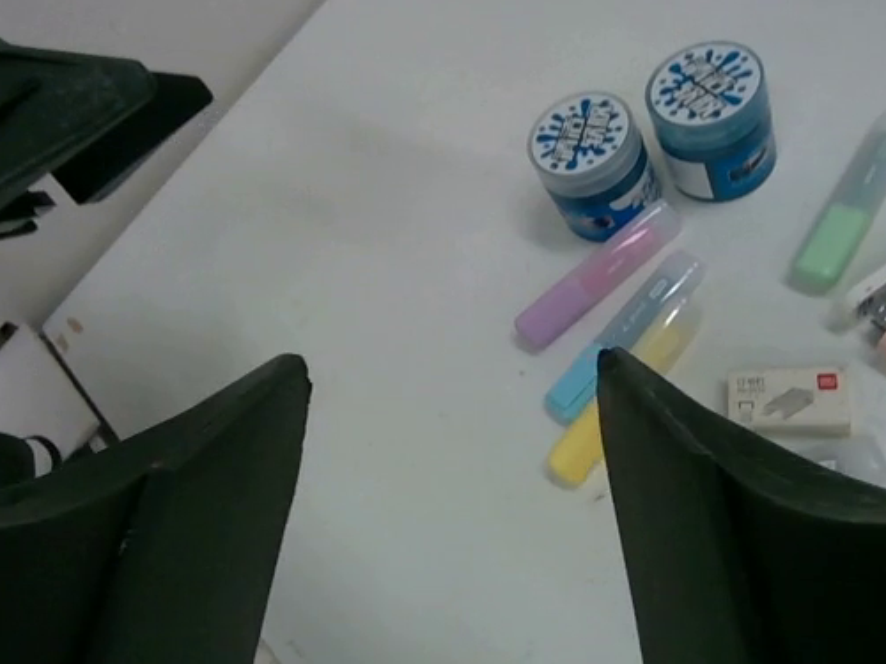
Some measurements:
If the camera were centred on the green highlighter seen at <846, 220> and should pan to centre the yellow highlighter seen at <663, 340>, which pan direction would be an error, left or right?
right
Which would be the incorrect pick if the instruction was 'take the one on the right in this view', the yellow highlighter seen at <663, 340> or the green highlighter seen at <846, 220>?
the yellow highlighter
